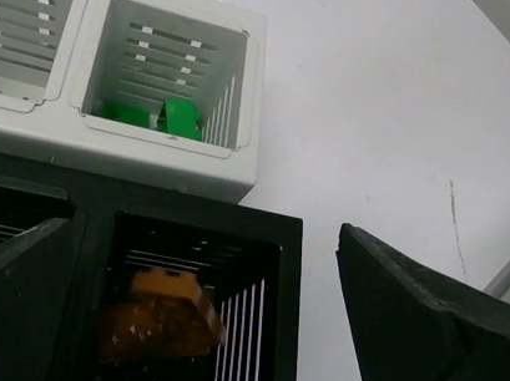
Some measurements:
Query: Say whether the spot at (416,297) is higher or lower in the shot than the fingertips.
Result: lower
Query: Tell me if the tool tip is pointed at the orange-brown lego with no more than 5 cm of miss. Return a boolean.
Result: false
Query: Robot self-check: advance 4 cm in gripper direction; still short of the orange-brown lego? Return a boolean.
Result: false
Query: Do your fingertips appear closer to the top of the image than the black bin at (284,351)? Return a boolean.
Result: true
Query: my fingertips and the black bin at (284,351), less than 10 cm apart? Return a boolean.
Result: true
